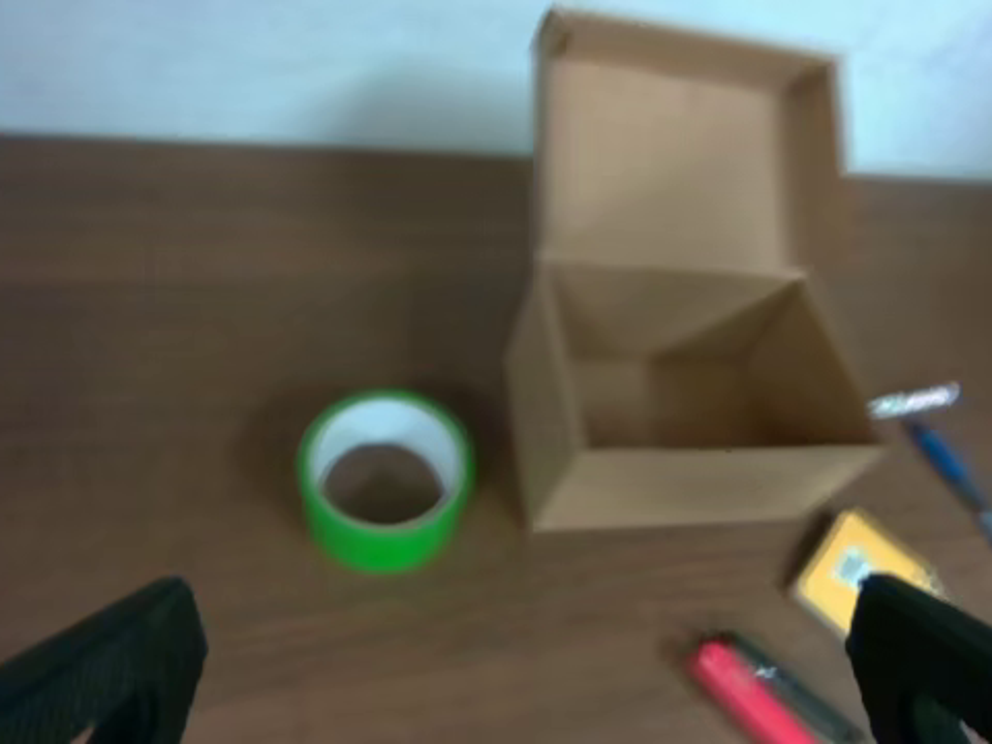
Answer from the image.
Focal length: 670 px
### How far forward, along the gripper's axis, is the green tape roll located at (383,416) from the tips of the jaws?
Close to 271 mm.

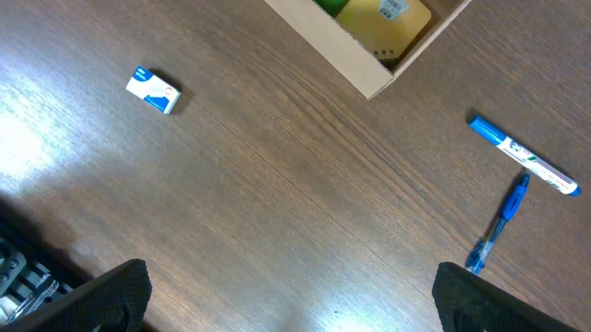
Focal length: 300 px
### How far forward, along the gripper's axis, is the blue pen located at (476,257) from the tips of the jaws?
Close to 193 mm.

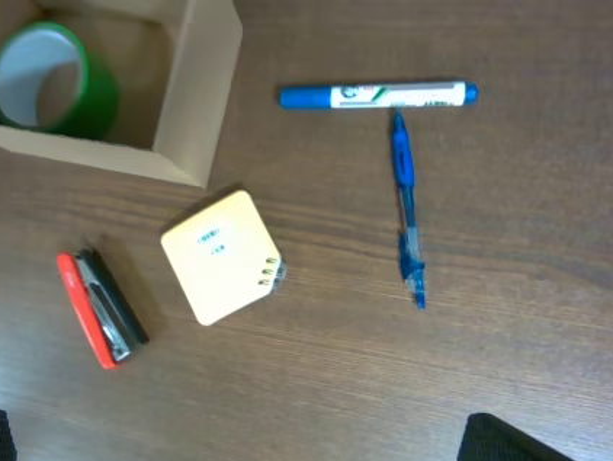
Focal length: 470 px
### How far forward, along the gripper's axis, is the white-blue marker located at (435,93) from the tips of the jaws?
Close to 281 mm.

